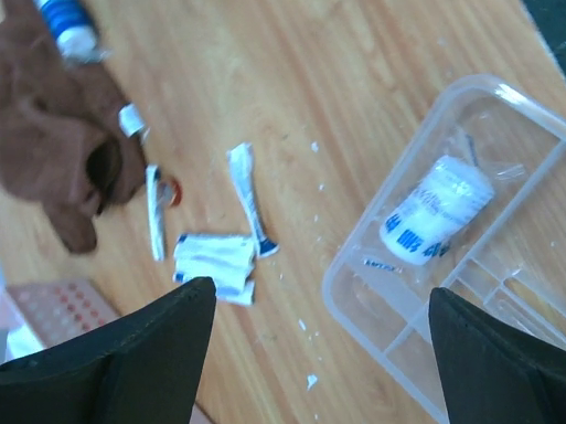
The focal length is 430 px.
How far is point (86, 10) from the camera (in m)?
0.400
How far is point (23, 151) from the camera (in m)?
0.443
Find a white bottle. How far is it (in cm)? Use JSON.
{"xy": [66, 18], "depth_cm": 37.6}
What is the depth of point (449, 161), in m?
0.206
